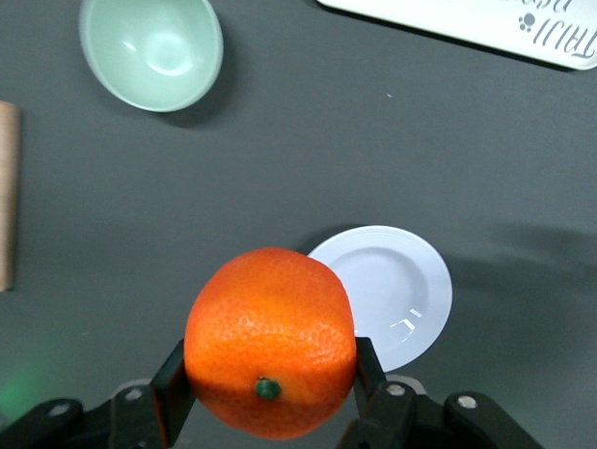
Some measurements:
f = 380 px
Answer this for the image: pixel (543, 394) closer to the camera than pixel (177, 111)? Format: JSON
Answer: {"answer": false}
When you look at this photo, can you tell me which of the two, pixel (100, 61) or pixel (490, 297), is positioned farther away from the camera that took it? Format: JSON
Answer: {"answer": "pixel (490, 297)"}
Based on this photo, what's the distance between pixel (433, 316) and pixel (379, 283) in cm? Format: JSON
Answer: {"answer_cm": 9}
Taking 100 cm as the threshold, is pixel (433, 316) beyond it from the camera? Format: JSON
Answer: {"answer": false}
How far off is pixel (379, 283) from whoever took this picture in cm? Format: JSON
Answer: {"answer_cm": 51}
Calculate the distance from pixel (177, 111) to pixel (490, 297). Answer in cm. Format: JSON
Answer: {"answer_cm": 50}
